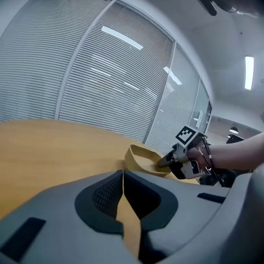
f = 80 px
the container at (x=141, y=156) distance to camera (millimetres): 348
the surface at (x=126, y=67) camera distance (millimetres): 817
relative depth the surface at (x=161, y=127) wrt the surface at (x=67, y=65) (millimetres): 899
